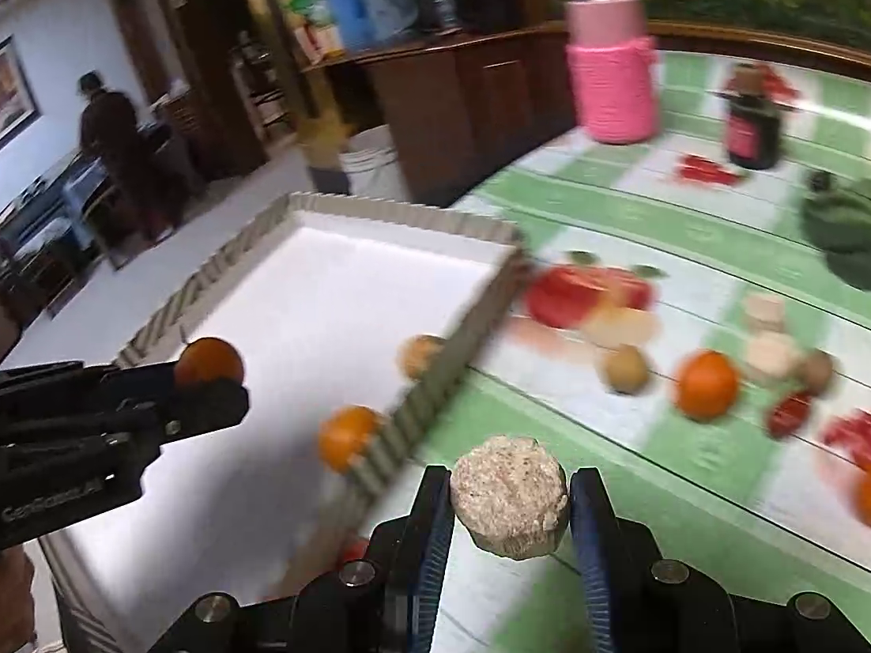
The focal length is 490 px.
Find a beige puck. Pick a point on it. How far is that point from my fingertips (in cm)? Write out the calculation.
Where the fingertips would meet: at (513, 490), depth ≈ 12.9 cm
Beige puck: at (508, 507), depth ≈ 11.0 cm
Forward = object depth − fingertip depth = 11.0 − 12.9 = -1.9 cm
Right of the fingertips ≈ -0.1 cm
Down from the fingertips ≈ -0.1 cm
Straight-line distance = √(forward² + right² + down²) = √((-1.9)² + (-0.1)² + (-0.1)²) = 1.9 cm
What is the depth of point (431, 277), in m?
0.315
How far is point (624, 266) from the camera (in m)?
0.301
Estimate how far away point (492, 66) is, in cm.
125.5
